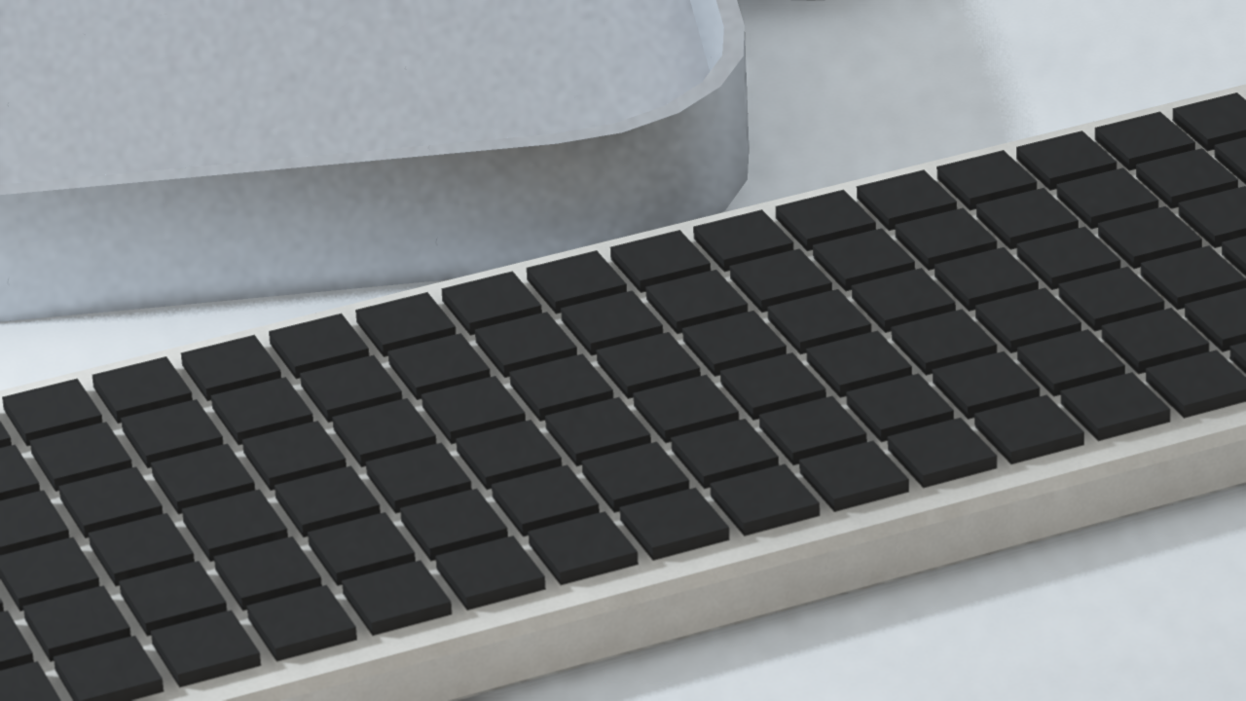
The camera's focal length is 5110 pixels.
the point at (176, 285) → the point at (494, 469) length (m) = 0.122
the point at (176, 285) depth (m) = 1.089
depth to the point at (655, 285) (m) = 1.056
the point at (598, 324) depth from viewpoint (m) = 1.043
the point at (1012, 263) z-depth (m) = 1.057
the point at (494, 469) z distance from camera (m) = 0.996
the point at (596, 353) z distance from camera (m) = 1.038
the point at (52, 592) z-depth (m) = 0.967
